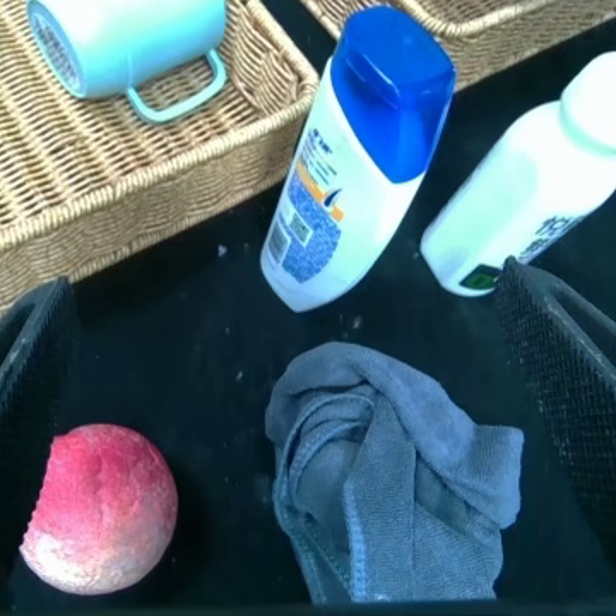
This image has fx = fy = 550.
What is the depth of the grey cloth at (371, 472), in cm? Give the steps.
Real span ≈ 10.7 cm
Edges: (277, 475), (518, 468)
Apparent span = √((518 - 277)² + (475 - 468)²) = 241 px
Distance from the camera = focal length × real span / apparent span = 550 × 10.7 / 241 = 24.4 cm
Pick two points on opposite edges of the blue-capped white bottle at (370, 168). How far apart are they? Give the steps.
Real span ≈ 5.3 cm
Edges: (300, 144), (418, 186)
Apparent span = √((418 - 300)² + (186 - 144)²) = 125 px
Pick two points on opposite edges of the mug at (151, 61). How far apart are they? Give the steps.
Real span ≈ 10.9 cm
Edges: (47, 61), (221, 61)
Apparent span = 221 - 47 = 174 px
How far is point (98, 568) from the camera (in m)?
0.204
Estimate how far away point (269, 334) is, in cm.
31.5
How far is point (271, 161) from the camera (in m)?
0.329
